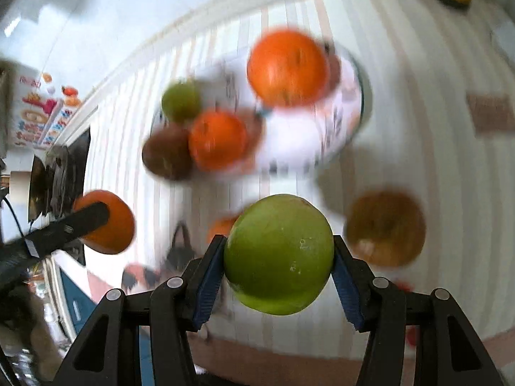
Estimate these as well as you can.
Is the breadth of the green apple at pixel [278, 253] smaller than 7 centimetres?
yes
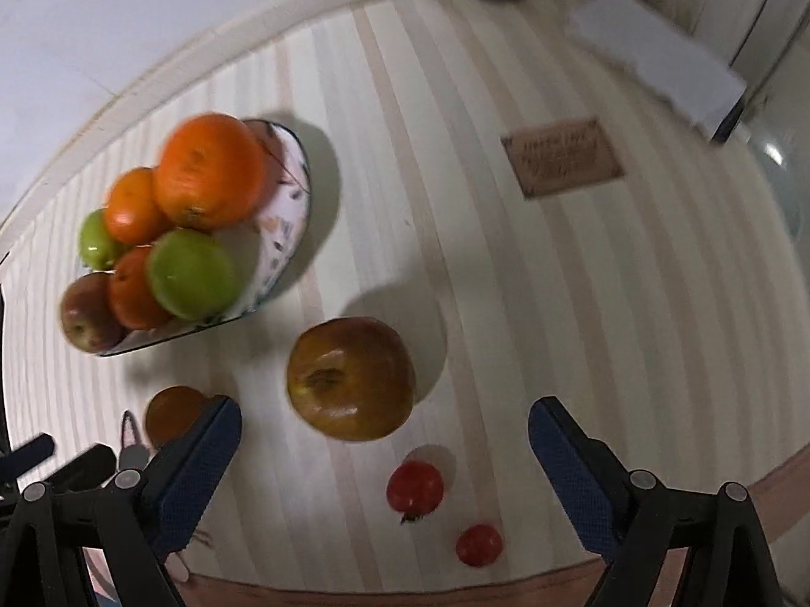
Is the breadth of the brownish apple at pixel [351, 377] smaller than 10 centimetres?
yes
